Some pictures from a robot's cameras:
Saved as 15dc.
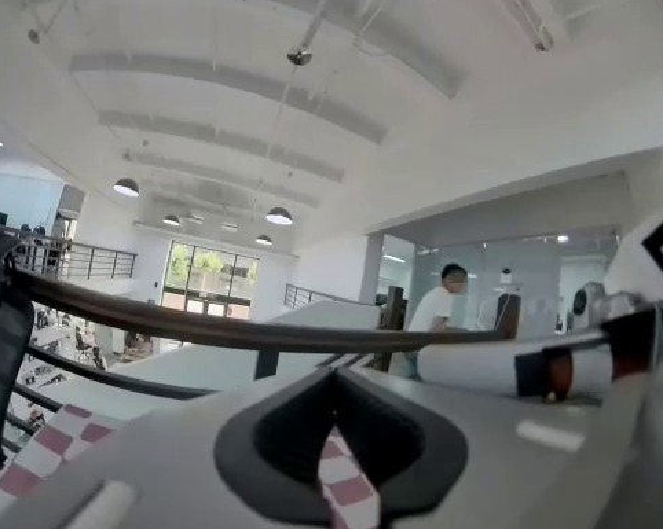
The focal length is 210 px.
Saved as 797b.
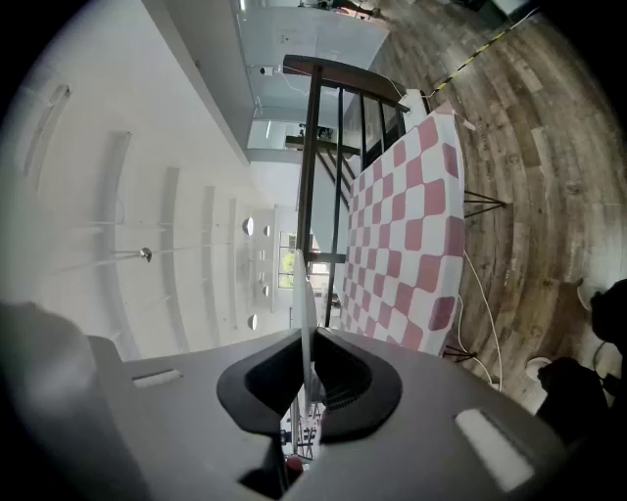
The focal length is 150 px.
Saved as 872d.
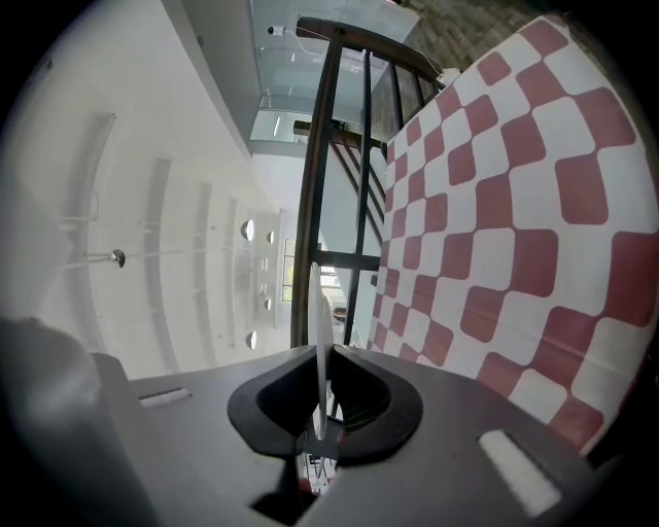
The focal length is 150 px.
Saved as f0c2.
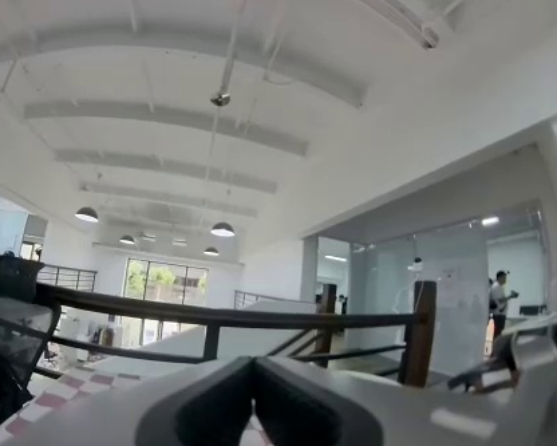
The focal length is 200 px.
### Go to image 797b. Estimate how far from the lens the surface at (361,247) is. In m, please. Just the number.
0.67

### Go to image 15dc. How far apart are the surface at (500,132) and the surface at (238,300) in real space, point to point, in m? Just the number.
5.86

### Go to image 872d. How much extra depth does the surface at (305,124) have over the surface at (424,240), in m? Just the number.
1.38

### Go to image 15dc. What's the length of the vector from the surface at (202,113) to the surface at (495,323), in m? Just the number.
4.83

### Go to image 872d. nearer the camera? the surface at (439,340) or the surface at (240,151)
surface at (439,340)

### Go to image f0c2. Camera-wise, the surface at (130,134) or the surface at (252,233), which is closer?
surface at (130,134)

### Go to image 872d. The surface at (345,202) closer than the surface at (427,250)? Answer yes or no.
No

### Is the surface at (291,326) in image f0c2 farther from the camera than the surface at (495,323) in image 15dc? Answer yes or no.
No

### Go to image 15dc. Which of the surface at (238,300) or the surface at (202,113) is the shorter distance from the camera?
surface at (202,113)

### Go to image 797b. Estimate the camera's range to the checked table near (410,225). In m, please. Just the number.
0.36

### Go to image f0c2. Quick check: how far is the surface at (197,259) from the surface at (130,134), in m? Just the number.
3.67

